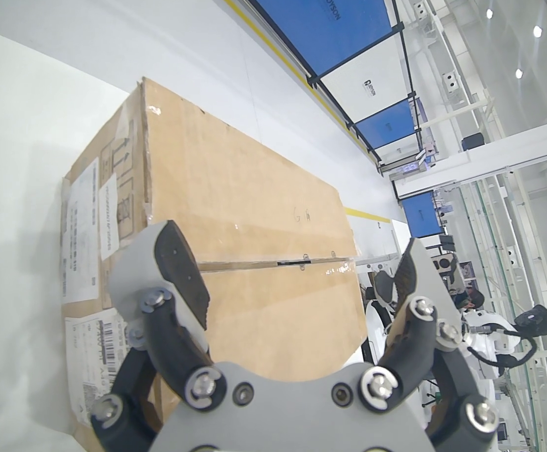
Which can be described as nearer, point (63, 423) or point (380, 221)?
point (63, 423)

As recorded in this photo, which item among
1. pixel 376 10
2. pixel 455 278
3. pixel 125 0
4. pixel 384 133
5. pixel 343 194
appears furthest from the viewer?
pixel 384 133

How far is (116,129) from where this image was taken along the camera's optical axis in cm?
15.8

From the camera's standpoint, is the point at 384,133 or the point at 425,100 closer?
the point at 384,133

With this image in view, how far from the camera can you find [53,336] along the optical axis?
20.4 centimetres

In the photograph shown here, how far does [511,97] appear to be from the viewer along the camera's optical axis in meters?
4.701

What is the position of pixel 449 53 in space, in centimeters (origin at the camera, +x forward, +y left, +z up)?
(489.1, -406.6, 403.1)

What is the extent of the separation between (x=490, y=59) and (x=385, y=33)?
206.11 inches

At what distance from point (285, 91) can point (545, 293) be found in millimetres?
7578

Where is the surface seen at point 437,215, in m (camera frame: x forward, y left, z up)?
(6.052, -4.502, 0.286)

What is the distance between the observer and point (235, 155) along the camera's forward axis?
0.643ft

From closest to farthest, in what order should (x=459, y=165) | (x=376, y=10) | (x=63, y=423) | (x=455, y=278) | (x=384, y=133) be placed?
(x=63, y=423) < (x=455, y=278) < (x=376, y=10) < (x=384, y=133) < (x=459, y=165)

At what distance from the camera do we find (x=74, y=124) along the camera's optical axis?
254 mm

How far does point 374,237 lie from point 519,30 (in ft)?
18.172

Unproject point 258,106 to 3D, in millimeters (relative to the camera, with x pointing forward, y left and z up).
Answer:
(1786, 111, 902)

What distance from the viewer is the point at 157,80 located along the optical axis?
1105 millimetres

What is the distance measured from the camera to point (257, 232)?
0.637 feet

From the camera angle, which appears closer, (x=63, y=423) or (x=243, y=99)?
(x=63, y=423)

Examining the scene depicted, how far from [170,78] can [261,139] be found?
69.6 cm

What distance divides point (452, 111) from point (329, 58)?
4.854 meters

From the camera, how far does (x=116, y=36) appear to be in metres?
0.981

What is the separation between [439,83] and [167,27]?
21.470 feet

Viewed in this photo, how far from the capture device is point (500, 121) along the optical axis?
489.3 cm
